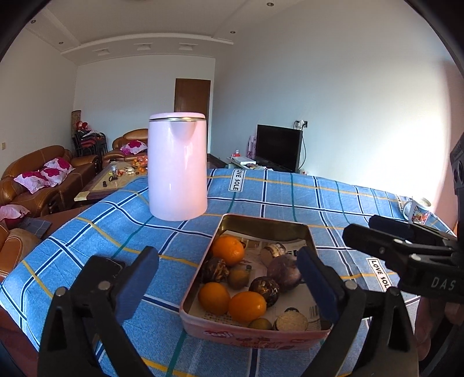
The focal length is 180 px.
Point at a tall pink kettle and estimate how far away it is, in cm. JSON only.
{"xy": [177, 195], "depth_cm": 34.2}
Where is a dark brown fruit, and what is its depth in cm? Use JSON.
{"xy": [264, 286], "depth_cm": 17.8}
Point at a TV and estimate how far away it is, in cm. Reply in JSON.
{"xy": [277, 144], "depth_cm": 184.2}
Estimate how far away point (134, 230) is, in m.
0.303
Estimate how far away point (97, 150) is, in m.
2.845
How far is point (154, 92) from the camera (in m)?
3.349
